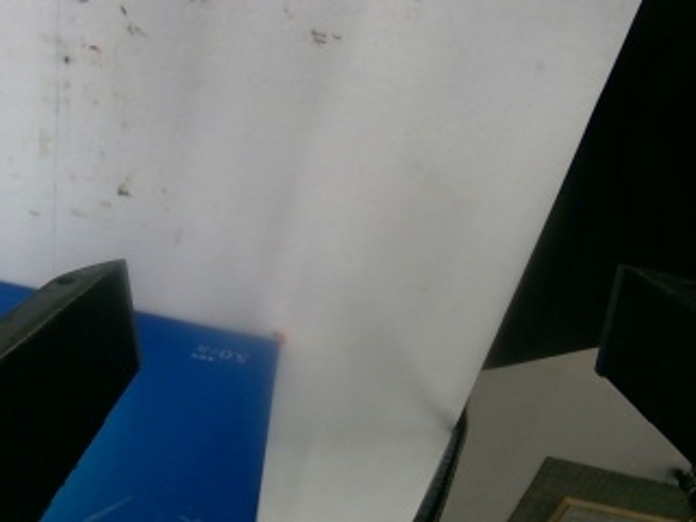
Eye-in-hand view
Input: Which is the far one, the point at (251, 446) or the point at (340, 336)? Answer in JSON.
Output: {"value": "point at (340, 336)"}
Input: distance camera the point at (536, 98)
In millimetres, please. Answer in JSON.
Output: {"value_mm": 275}
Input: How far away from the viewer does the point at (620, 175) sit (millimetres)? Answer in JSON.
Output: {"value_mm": 438}
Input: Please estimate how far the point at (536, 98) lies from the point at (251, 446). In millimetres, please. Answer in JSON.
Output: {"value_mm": 245}
